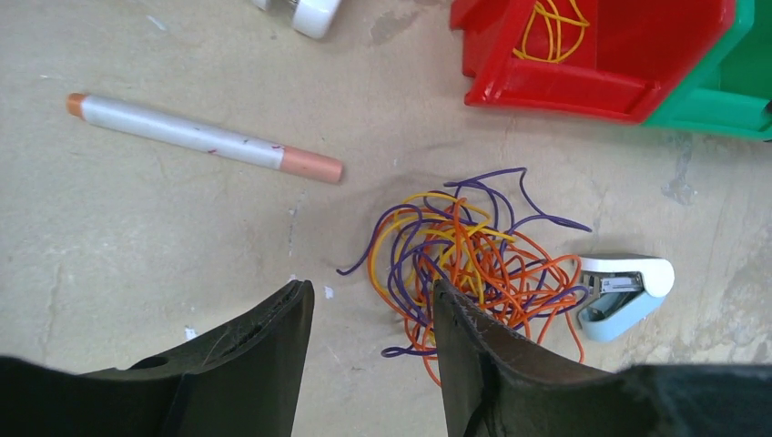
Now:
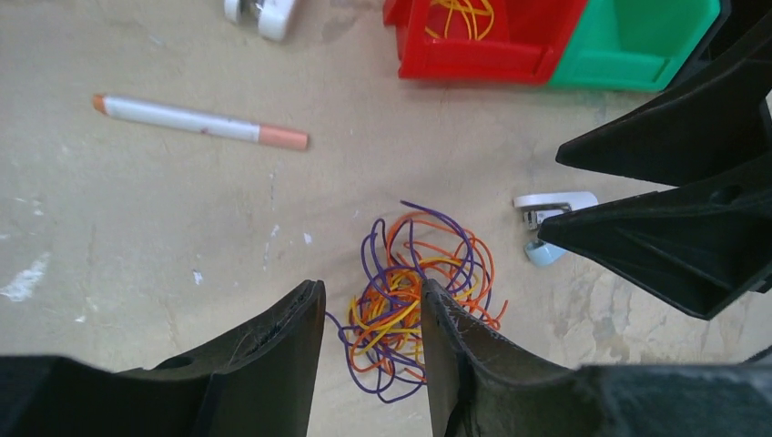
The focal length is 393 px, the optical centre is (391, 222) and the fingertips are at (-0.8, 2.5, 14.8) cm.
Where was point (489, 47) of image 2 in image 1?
[585, 78]
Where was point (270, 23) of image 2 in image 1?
[310, 15]
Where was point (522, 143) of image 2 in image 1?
[592, 189]
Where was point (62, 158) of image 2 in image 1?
[22, 174]
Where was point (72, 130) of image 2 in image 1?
[38, 137]
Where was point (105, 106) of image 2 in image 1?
[82, 112]
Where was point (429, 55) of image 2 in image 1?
[509, 79]
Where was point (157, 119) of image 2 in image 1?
[152, 133]
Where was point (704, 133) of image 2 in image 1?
out of view
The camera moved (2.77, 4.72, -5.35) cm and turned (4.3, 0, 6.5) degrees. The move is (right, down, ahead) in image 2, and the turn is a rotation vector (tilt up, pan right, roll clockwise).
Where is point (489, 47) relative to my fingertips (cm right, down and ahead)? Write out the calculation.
Same point in image 1: (585, 78)
Lens distortion: small
With the camera's turn undone = (585, 78) rotated by (-4.3, 0, -6.5) degrees = (565, 90)
Parallax in x = 565 − 489 = 76 px
Pixels from centre = 565 − 391 = 174 px
Depth = (focal length × move right − pixels from centre × move ahead) ÷ parallax = (393 × 2.77 − 174 × (-5.35)) ÷ 76 = (1088.61 − (-930.9)) ÷ 76 = 2019.51 ÷ 76 = 26.6 cm
Right of the camera = (x − centre x) × depth ÷ focal length = (489 − 391) × 26.6 ÷ 393 = 6.6 cm
Down from the camera = (y − centre y) × depth ÷ focal length = (47 − 222) × 26.6 ÷ 393 = -11.8 cm
From the fingertips = (right, down, depth) − fingertips = (6.6, -11.8, 26.6) − (-0.8, 2.5, 14.8) = (7.4, -14.3, 11.8) cm
Is that point where the fingertips would close? no
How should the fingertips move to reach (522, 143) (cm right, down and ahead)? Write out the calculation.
Same point in image 1: (592, 189)
Lens distortion: small
With the camera's turn undone = (592, 189) rotated by (-4.3, 0, -6.5) degrees = (588, 196)
Parallax in x = 588 − 522 = 66 px
Pixels from centre = 588 − 391 = 197 px
Depth = (focal length × move right − pixels from centre × move ahead) ÷ parallax = (393 × 2.77 − 197 × (-5.35)) ÷ 66 = (1088.61 − (-1053.95)) ÷ 66 = 2142.56 ÷ 66 = 32.5 cm
Right of the camera = (x − centre x) × depth ÷ focal length = (522 − 391) × 32.5 ÷ 393 = 10.8 cm
Down from the camera = (y − centre y) × depth ÷ focal length = (143 − 222) × 32.5 ÷ 393 = -6.5 cm
From the fingertips = (right, down, depth) − fingertips = (10.8, -6.5, 32.5) − (-0.8, 2.5, 14.8) = (11.6, -9.0, 17.7) cm
Is that point where the fingertips would close? no
